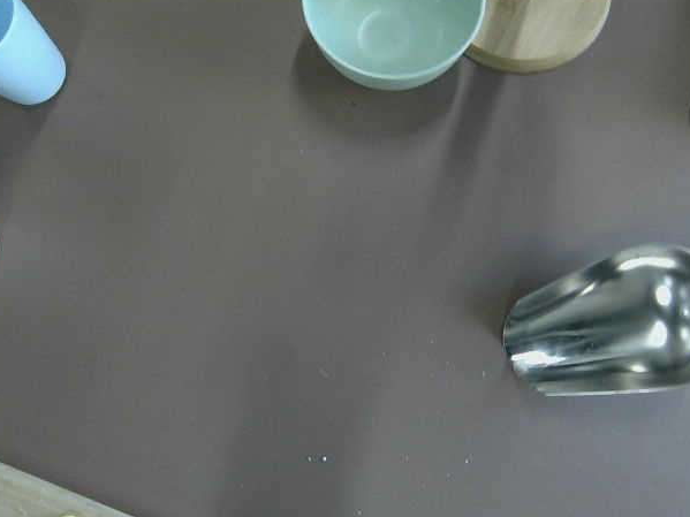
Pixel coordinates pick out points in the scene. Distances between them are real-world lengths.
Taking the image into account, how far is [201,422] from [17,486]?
13.6 centimetres

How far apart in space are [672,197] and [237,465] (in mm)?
389

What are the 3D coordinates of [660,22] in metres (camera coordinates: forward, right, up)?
(0.438, 0.263, 0.197)

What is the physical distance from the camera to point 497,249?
1.344 ft

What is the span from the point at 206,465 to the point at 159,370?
7.9 cm

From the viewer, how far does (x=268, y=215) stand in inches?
16.64

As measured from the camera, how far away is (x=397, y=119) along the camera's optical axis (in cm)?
43.3

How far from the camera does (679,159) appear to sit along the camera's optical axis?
416 mm

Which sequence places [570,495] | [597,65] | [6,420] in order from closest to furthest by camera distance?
[570,495]
[6,420]
[597,65]

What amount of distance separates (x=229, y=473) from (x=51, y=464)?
133 mm

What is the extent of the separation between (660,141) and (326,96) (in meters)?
0.270

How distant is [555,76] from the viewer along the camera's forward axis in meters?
0.433

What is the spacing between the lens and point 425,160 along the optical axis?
1.395ft

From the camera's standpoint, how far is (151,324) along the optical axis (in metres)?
0.411

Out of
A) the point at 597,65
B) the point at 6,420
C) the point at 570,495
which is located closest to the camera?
the point at 570,495

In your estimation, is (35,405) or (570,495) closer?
(570,495)

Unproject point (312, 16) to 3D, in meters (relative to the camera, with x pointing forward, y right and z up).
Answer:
(0.398, -0.024, 0.180)

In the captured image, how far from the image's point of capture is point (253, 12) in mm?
456

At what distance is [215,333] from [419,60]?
0.266 m

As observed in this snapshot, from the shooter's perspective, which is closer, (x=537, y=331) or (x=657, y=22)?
(x=537, y=331)

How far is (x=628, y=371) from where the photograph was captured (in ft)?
1.202

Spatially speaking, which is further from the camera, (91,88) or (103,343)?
(91,88)

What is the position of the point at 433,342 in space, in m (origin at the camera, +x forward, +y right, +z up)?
(0.399, 0.067, -0.063)
